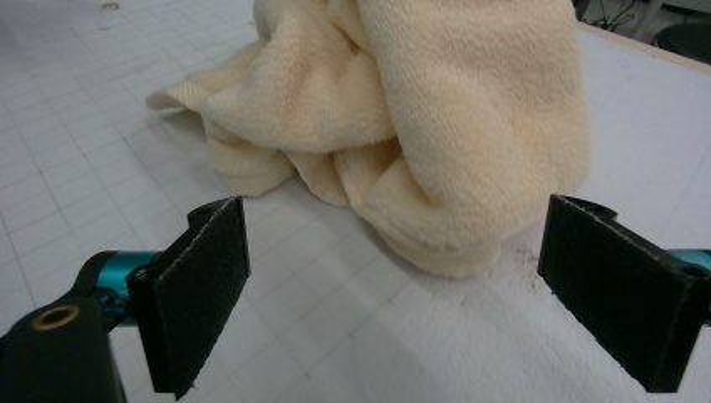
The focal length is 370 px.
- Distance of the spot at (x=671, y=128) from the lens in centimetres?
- around 25.1 centimetres
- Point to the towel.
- (x=420, y=118)
